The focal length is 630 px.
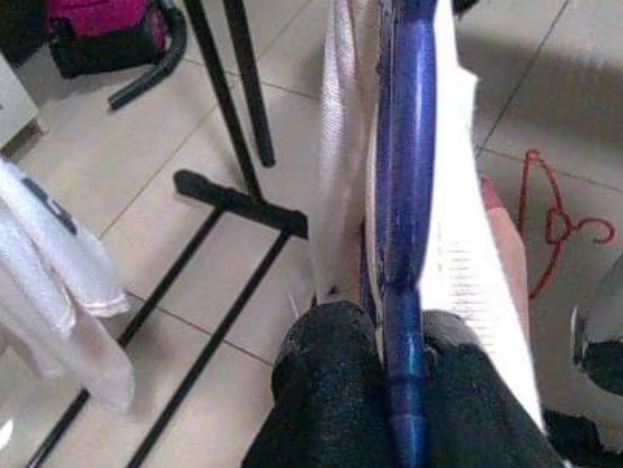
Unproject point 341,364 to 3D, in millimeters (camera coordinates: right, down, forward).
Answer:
(4, 15, 71)

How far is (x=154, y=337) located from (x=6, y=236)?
61.2 centimetres

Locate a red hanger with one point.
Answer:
[555,220]

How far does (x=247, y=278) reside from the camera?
3.548 ft

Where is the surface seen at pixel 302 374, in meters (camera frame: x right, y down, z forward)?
(-0.001, 0.016, 0.072)

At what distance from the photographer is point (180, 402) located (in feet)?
3.16

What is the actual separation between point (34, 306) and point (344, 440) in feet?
1.62

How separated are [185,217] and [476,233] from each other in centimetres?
110.3

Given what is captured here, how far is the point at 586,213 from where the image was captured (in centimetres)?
107.1

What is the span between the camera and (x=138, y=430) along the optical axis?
0.95 metres

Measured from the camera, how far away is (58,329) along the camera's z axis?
0.52 m

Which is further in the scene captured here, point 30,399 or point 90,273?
point 30,399

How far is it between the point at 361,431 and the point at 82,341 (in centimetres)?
59.0

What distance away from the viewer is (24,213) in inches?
17.64

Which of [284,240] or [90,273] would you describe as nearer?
[90,273]

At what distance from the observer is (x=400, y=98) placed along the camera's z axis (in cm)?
7.7

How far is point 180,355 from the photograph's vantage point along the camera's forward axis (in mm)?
1013
